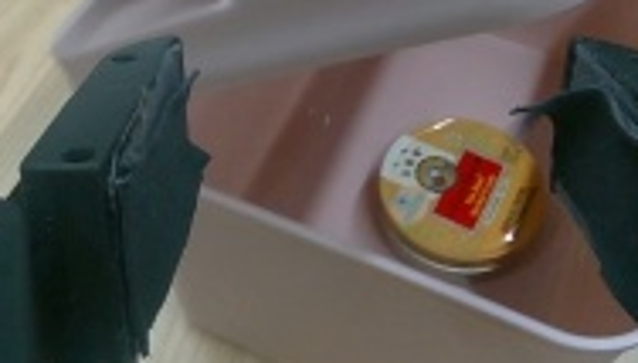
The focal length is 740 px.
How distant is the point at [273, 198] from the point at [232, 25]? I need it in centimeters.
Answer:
Measured point to point, the point at [232, 25] and the point at [273, 198] are 19.3 cm apart.
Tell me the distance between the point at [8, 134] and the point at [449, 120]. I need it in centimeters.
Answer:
The Euclidean distance from the point at [8, 134] to the point at [449, 120] measures 21.0 cm.
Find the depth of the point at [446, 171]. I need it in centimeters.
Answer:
Measured from the camera, the point at [446, 171] is 31.7 cm away.
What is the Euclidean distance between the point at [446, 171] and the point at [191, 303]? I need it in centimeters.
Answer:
The distance separating the point at [446, 171] and the point at [191, 303] is roughly 11.9 cm.
